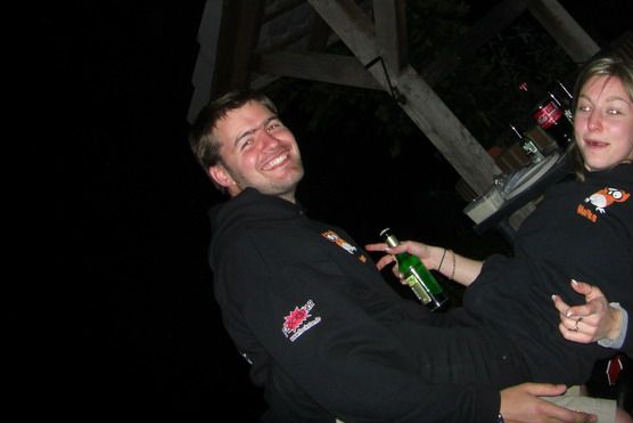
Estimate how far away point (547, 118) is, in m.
3.346
